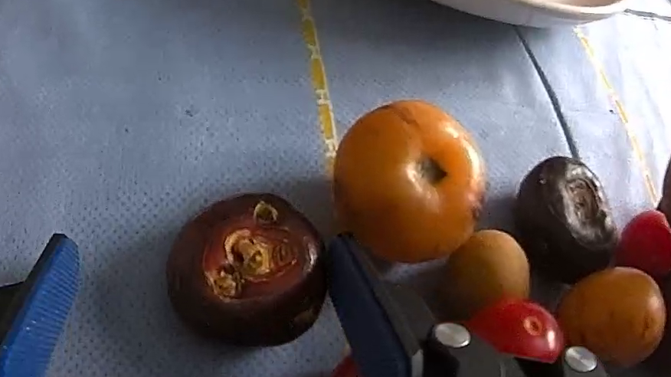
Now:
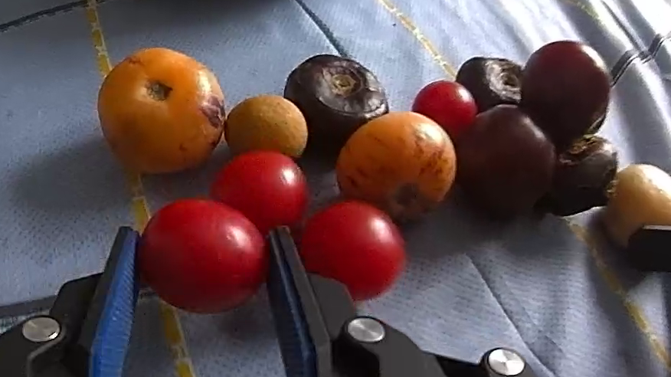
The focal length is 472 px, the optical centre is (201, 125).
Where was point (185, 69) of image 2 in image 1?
[464, 148]
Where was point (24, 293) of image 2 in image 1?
[187, 376]
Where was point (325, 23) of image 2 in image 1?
[553, 89]
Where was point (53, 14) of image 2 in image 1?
out of view
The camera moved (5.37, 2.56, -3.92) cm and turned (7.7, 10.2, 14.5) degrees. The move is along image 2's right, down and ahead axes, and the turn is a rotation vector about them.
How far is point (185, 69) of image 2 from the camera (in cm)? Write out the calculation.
Match in image 1: (464, 148)
Lens distortion: too large to triangulate
Depth ≈ 16.0 cm
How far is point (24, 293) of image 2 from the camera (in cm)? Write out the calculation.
Match in image 1: (187, 376)
Lens distortion: too large to triangulate
Depth ≈ 13.9 cm
